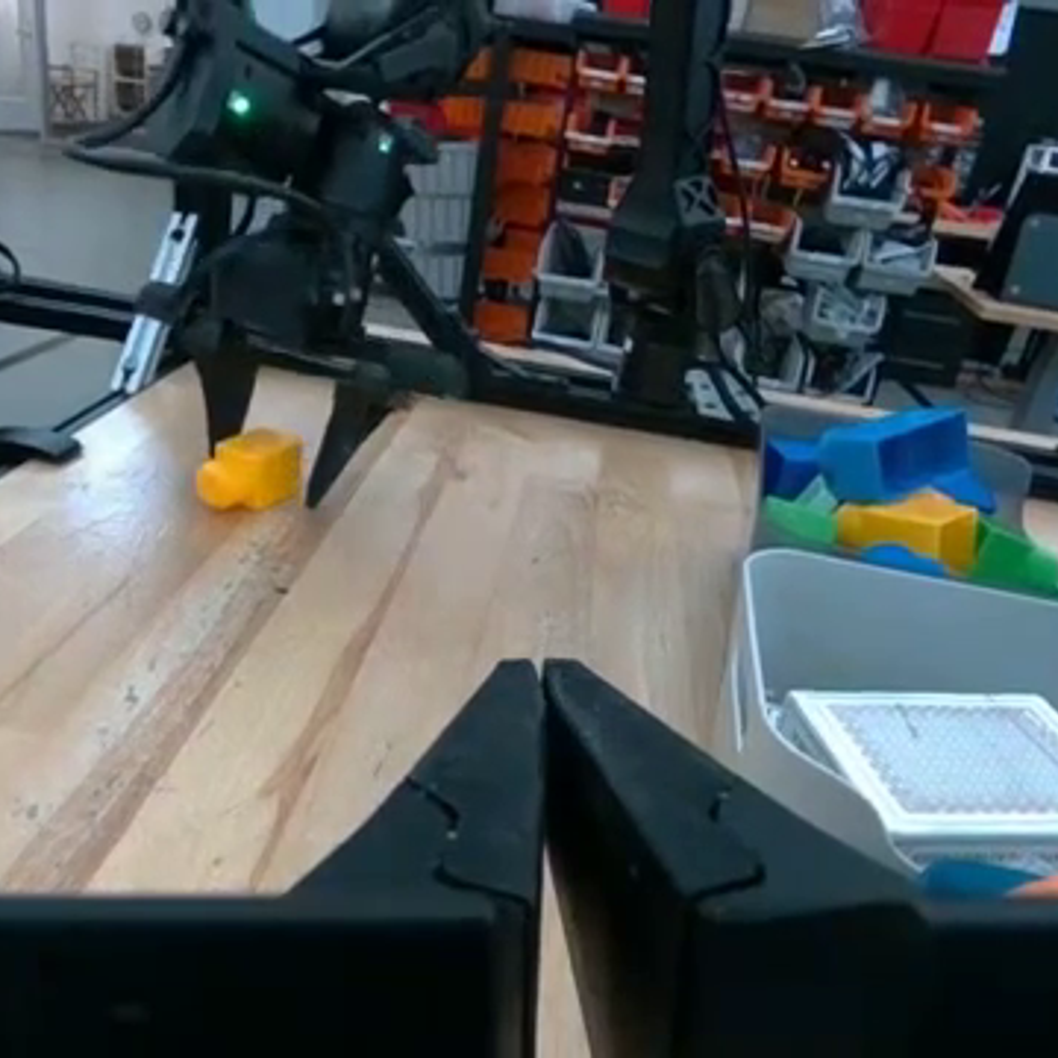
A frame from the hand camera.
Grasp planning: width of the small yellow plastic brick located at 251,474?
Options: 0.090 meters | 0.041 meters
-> 0.041 meters
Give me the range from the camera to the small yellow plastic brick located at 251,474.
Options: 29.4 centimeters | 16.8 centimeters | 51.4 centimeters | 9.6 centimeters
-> 51.4 centimeters
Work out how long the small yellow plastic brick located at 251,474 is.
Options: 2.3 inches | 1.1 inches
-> 2.3 inches
